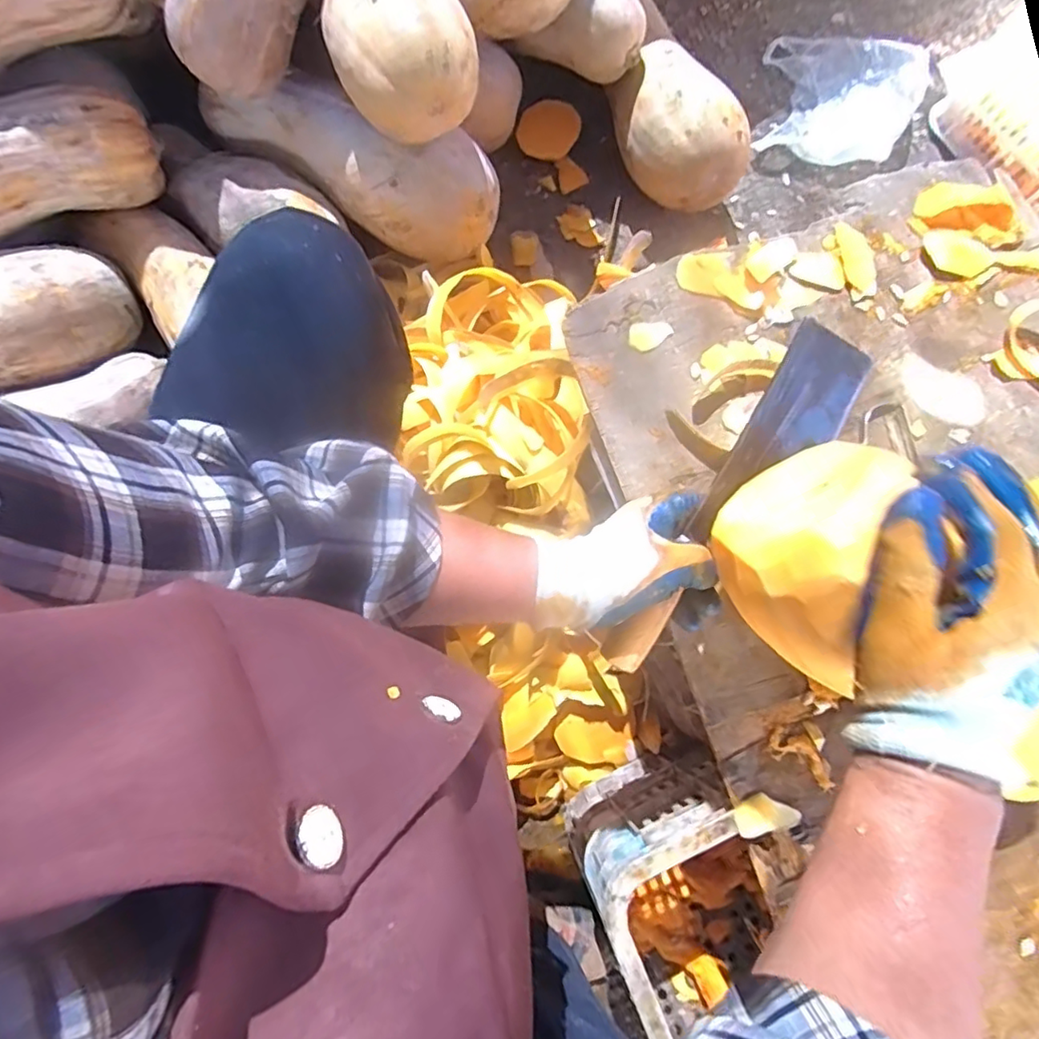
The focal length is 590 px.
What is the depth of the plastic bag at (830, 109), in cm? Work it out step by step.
Opposite edges: (763, 62), (930, 62)
Physical size ≈ 26.4 cm
Size in pixels = 930 − 763 = 167 px
Distance = focal length × physical size ÷ size in pixels = 590 × 26.4 ÷ 167 = 93.3 cm
